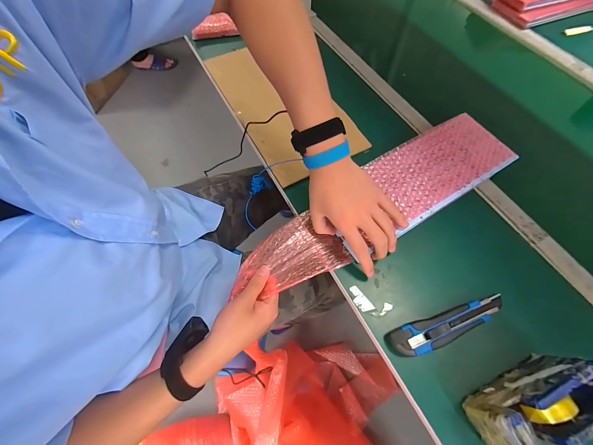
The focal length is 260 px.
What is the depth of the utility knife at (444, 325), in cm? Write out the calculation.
Opposite edges: (388, 345), (501, 305)
Actual size across the view ~ 16.6 cm
Apparent size = sqrt((501 - 388)**2 + (345 - 305)**2) = 120 px
Distance from the camera = focal length * actual size / apparent size = 260 * 16.6 / 120 = 36.0 cm
